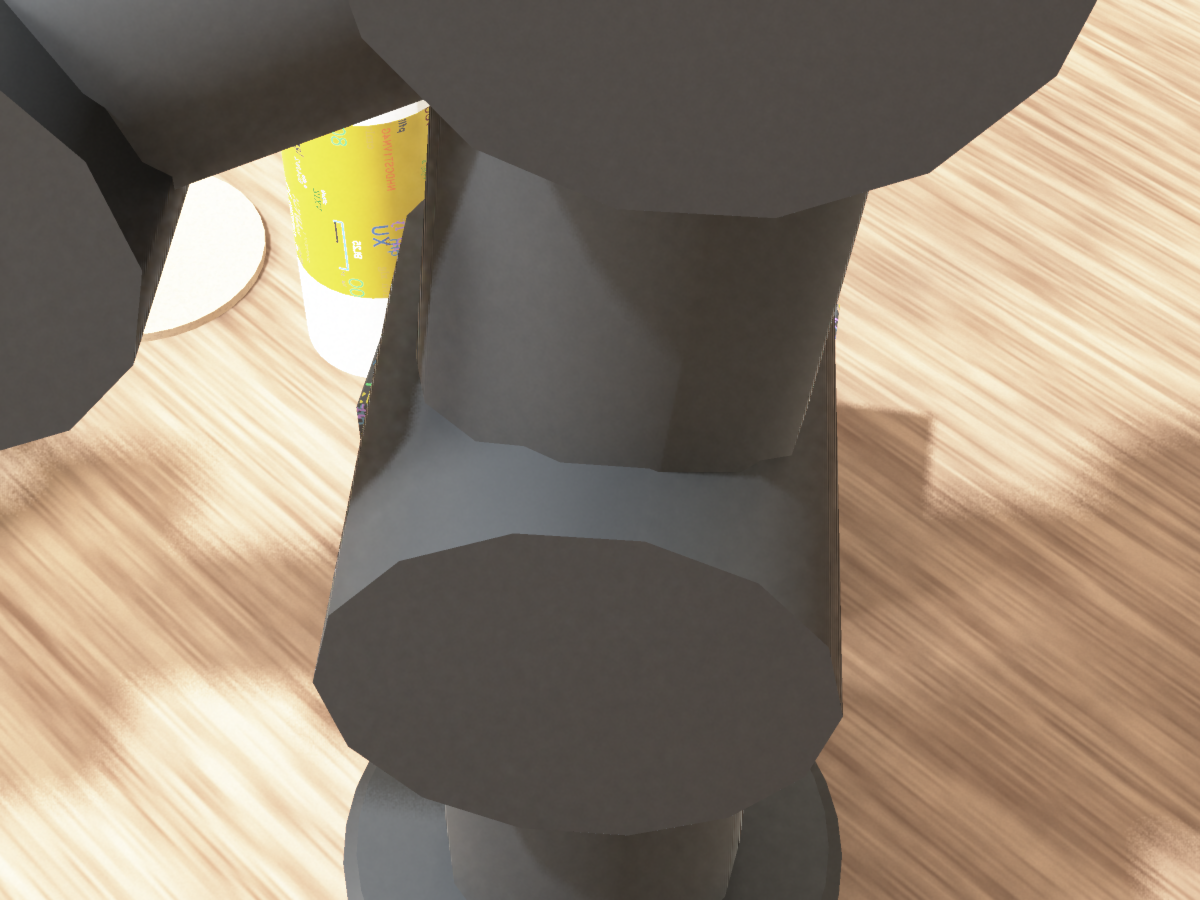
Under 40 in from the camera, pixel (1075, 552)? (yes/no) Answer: Yes.
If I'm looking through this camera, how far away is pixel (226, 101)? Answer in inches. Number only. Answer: 12.0
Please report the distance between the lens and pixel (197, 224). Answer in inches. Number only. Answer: 29.0
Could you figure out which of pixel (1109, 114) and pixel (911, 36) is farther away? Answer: pixel (1109, 114)
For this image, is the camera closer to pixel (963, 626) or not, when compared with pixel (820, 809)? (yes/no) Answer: No.
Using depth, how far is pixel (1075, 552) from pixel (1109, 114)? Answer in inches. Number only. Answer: 9.2
